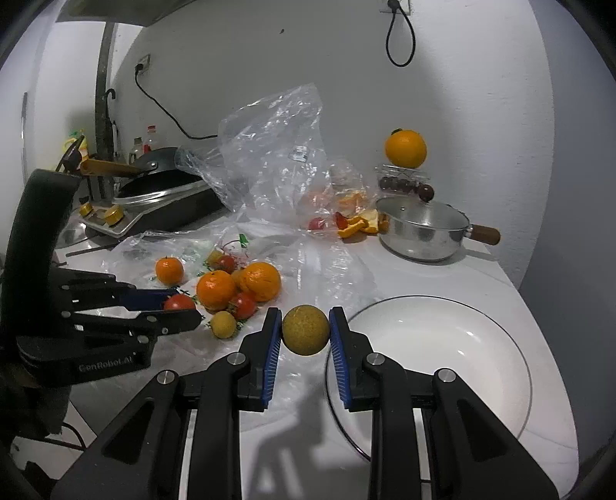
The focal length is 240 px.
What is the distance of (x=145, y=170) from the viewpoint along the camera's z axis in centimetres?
46.6

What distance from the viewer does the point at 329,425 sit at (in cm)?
13.3

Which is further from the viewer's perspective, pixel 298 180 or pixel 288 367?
pixel 298 180

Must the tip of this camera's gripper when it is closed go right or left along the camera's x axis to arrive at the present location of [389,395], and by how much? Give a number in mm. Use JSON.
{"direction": "right", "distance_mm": 24}

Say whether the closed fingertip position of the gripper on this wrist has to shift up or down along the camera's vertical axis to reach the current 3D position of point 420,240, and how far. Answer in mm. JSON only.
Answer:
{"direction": "up", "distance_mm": 53}

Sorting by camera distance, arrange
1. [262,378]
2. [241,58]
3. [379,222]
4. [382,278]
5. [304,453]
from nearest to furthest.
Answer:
1. [262,378]
2. [304,453]
3. [382,278]
4. [379,222]
5. [241,58]

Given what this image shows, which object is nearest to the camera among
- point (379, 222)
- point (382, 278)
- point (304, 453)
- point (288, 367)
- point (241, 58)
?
point (304, 453)

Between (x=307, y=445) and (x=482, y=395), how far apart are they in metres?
0.142

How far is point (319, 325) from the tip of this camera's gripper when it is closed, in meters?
0.024

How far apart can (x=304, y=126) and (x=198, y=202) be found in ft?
0.892

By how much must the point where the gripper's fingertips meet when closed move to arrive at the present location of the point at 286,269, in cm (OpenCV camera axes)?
(-2.1, -1.6, 14.8)

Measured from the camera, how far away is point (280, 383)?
0.163 metres

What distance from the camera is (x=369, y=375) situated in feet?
0.236

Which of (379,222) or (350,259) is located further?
(379,222)

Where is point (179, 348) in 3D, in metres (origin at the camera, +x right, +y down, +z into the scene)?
(-0.118, 0.092, 0.191)

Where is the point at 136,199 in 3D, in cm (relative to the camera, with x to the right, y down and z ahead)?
(-33.9, -10.5, 38.5)

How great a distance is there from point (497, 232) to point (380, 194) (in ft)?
0.842

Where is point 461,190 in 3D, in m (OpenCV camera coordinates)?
(0.431, -0.168, 0.533)

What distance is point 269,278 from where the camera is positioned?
0.794 ft

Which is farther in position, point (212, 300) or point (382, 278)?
point (382, 278)

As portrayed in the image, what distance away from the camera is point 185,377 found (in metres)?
0.069

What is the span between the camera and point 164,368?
167mm

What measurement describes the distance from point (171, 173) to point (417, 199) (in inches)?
21.06

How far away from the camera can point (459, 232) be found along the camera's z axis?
11.57 inches

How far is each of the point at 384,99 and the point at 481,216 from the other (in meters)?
0.425

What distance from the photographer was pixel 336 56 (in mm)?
478

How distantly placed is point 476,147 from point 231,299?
674mm
